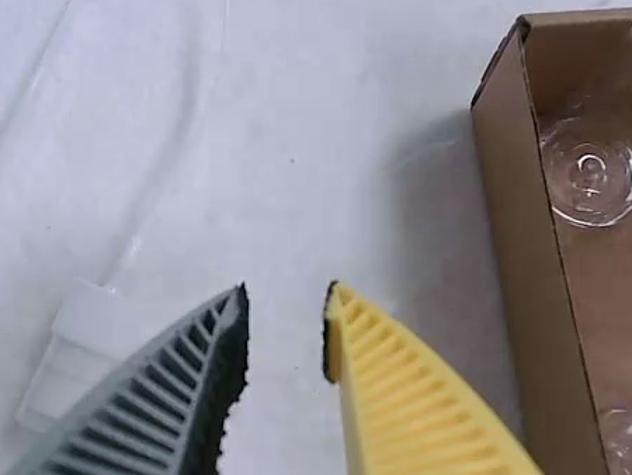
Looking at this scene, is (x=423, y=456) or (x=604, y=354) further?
(x=604, y=354)

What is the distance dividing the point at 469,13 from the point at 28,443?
0.212 metres

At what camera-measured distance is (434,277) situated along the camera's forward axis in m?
0.209

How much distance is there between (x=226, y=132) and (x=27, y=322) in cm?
8.9

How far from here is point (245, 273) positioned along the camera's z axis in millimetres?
205

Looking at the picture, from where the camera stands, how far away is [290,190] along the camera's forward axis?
216 mm

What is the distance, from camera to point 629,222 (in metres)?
0.218

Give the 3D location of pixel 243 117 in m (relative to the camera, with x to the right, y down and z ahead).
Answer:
(-0.026, -0.043, 0.224)

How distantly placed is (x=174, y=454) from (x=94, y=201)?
0.142 metres

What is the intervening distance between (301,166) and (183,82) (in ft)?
0.177

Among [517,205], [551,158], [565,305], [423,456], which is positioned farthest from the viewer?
[551,158]

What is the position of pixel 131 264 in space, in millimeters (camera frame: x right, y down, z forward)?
(-60, 9, 204)

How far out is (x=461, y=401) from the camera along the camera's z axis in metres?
0.098

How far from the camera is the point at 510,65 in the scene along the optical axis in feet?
0.618

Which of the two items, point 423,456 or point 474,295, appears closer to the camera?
point 423,456

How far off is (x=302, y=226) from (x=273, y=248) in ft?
0.040

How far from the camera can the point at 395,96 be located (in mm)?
230

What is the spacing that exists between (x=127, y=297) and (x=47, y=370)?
32mm

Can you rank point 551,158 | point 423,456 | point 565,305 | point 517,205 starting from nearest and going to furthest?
point 423,456
point 565,305
point 517,205
point 551,158

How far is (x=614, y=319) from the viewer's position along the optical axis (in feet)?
0.681

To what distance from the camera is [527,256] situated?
18.3cm

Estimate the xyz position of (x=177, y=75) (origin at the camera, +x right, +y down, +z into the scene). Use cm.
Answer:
(-5.0, -5.9, 22.7)
